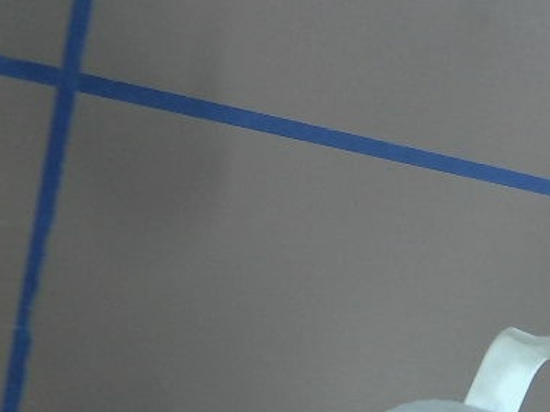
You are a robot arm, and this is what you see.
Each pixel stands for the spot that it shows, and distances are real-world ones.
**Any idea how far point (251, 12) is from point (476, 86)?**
about 14.2 centimetres

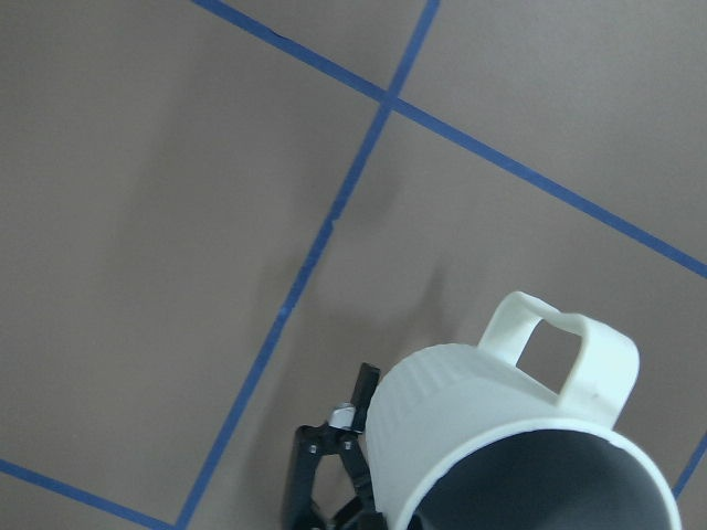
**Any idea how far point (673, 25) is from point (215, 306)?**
about 42.6 centimetres

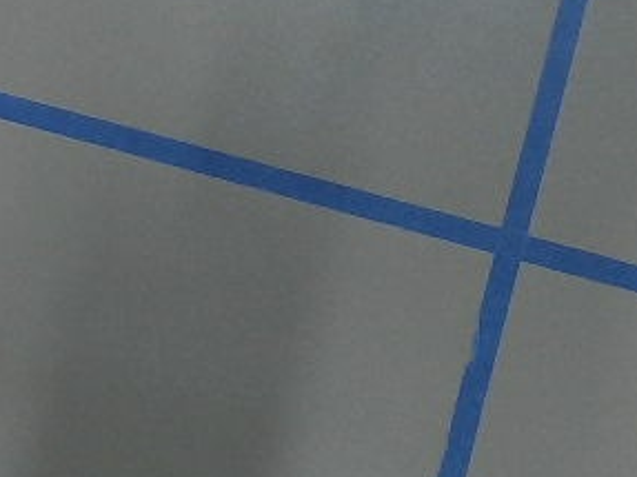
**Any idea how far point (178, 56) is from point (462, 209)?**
about 12.3 centimetres

